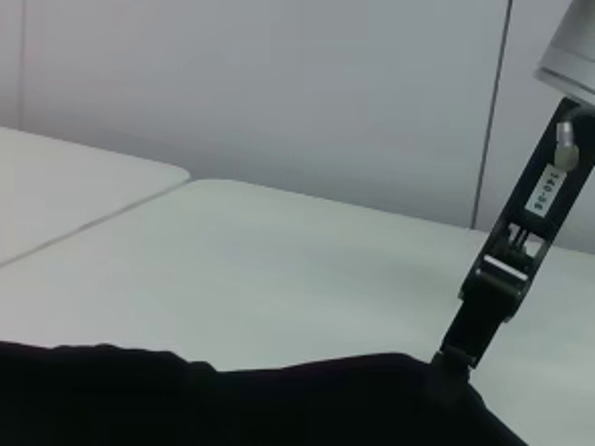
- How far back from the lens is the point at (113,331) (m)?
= 0.619
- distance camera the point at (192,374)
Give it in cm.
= 57.2
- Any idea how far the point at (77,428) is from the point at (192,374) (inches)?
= 3.1
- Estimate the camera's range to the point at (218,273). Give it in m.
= 0.719
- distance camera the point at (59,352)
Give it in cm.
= 57.7
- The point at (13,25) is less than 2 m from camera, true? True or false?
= true
